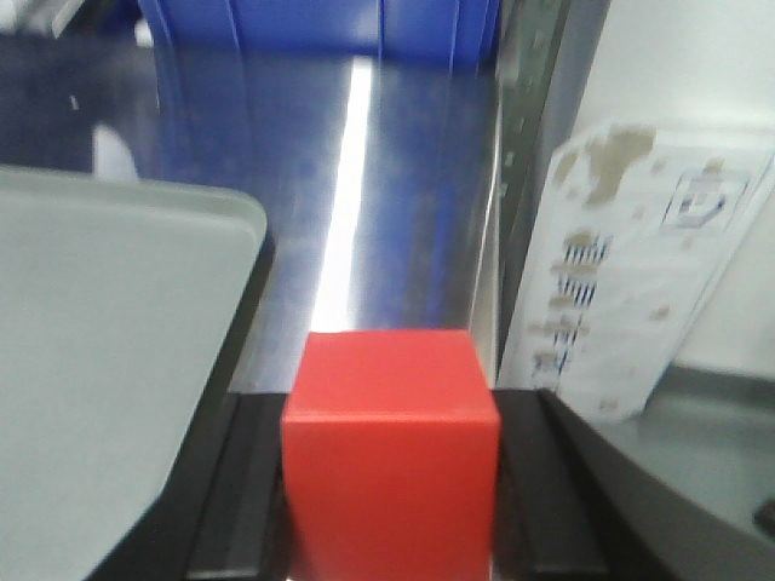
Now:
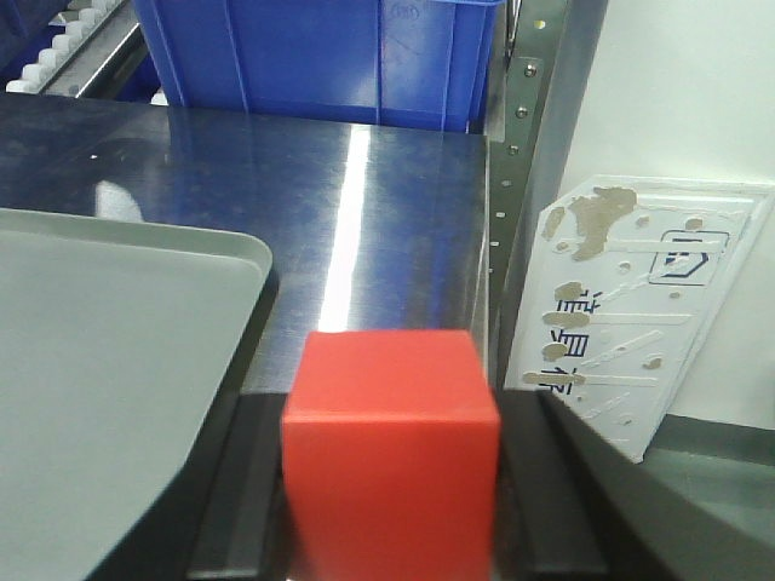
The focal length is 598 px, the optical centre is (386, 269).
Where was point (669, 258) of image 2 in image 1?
[683, 205]
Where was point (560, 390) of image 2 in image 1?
[564, 339]
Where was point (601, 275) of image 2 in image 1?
[612, 222]
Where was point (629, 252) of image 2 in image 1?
[642, 198]
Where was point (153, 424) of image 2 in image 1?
[143, 404]
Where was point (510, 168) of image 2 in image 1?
[523, 106]
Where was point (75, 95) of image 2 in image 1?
[55, 31]
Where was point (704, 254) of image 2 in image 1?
[720, 202]
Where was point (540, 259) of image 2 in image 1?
[550, 206]
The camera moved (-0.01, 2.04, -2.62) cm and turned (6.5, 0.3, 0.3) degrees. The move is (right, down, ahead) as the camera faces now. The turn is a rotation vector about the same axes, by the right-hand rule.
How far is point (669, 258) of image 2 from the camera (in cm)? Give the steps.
Same point in image 1: (683, 205)
Lens distortion: small
With the camera's turn undone = (683, 205) rotated by (-6.5, -0.3, -0.3) degrees = (677, 272)
Parallax in y = 272 − 258 = 14 px
Pixels from centre = 272 − 269 = 3 px
Depth = (focal length × move down − pixels from centre × move ahead) ÷ parallax = (598 × 2.04 − 3 × (-2.62)) ÷ 14 = (1219.92 − (-7.86)) ÷ 14 = 1227.78 ÷ 14 = 87.7 cm
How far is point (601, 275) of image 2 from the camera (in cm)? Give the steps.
Same point in image 1: (612, 222)
Lens distortion: small
With the camera's turn undone = (612, 222) rotated by (-6.5, -0.3, -0.3) degrees = (608, 289)
Parallax in y = 289 − 275 = 14 px
Pixels from centre = 289 − 269 = 20 px
Depth = (focal length × move down − pixels from centre × move ahead) ÷ parallax = (598 × 2.04 − 20 × (-2.62)) ÷ 14 = (1219.92 − (-52.4)) ÷ 14 = 1272.32 ÷ 14 = 90.9 cm
